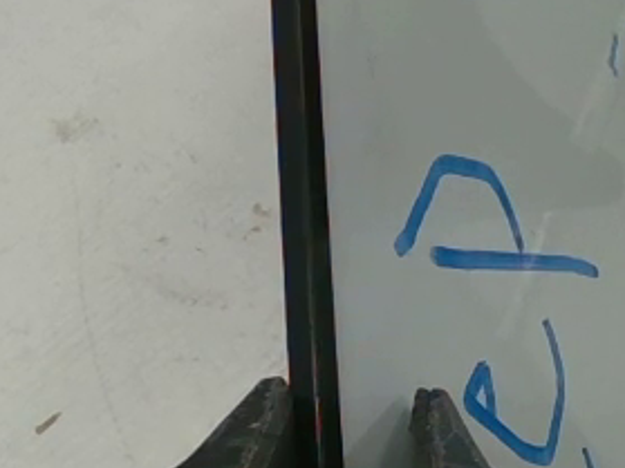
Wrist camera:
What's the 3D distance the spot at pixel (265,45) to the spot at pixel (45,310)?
~14.9 cm

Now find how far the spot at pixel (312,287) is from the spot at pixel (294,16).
~4.0 cm

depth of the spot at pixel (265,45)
~43.8 cm

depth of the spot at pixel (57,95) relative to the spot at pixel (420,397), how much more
~30.6 cm

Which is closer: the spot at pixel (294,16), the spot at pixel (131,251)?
the spot at pixel (294,16)

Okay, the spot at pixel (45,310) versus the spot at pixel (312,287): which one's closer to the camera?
the spot at pixel (312,287)

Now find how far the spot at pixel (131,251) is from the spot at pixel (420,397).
~29.9 cm

